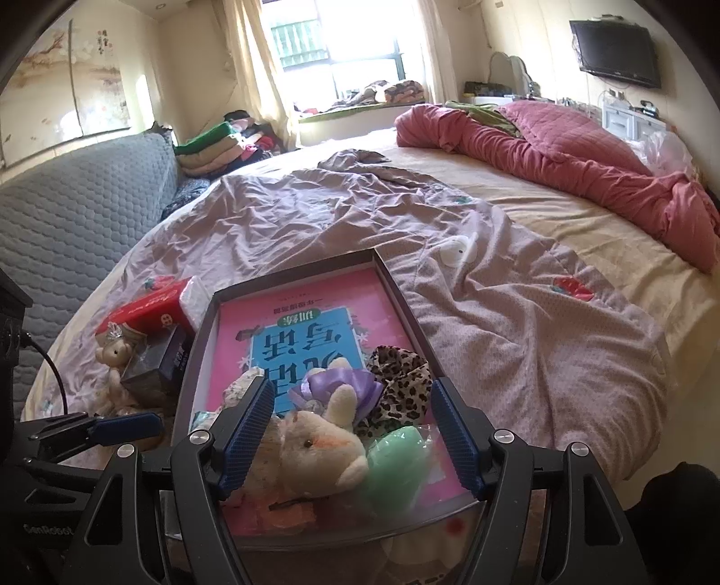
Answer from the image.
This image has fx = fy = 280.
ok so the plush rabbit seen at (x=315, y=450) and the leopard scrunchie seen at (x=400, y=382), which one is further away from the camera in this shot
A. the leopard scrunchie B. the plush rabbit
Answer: A
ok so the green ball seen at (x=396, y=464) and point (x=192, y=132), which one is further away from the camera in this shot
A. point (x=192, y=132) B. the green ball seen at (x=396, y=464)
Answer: A
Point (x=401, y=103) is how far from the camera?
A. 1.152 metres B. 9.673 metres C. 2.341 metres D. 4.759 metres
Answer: C
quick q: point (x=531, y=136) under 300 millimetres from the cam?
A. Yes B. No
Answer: B
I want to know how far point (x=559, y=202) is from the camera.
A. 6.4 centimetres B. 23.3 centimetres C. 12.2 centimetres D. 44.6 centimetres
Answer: D
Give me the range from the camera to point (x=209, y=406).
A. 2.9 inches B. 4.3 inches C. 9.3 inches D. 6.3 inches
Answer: C
